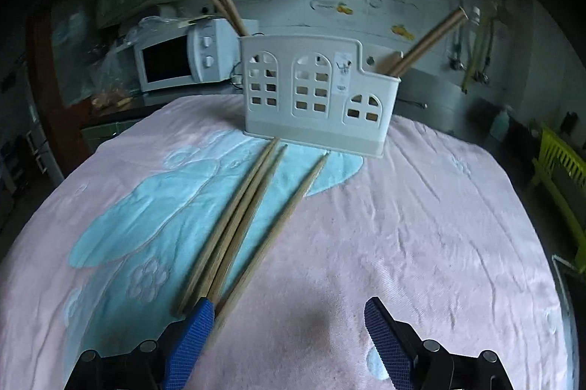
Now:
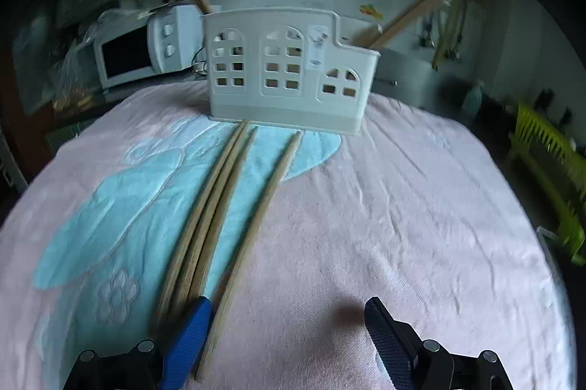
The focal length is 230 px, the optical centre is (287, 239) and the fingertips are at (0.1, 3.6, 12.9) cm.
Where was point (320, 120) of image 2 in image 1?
[345, 142]
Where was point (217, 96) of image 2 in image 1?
[252, 113]
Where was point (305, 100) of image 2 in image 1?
[331, 122]
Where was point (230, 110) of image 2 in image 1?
[263, 127]
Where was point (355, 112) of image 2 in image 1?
[378, 135]
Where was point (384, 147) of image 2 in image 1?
[402, 170]
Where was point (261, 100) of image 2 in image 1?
[291, 120]
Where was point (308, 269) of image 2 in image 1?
[317, 274]
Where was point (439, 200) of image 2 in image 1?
[449, 222]
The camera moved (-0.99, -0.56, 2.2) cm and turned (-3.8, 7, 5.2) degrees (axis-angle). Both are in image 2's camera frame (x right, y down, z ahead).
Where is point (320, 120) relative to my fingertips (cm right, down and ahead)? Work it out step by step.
Match in image 1: (345, 142)
Lens distortion: too large to triangulate
Depth ≈ 23.5 cm
Right of the camera ≈ 3.7 cm
Down from the camera ≈ -13.6 cm
Offset = (right, down, depth) − fingertips = (3.7, -13.6, 23.5) − (0.1, 3.6, 12.9) = (3.6, -17.2, 10.6) cm
Is that point where the fingertips would close? no
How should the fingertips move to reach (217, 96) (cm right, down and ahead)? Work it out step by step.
Match in image 1: (252, 113)
Lens distortion: too large to triangulate
Depth ≈ 23.2 cm
Right of the camera ≈ -8.6 cm
Down from the camera ≈ -17.5 cm
Offset = (right, down, depth) − fingertips = (-8.6, -17.5, 23.2) − (0.1, 3.6, 12.9) = (-8.7, -21.1, 10.3) cm
Is that point where the fingertips would close? no
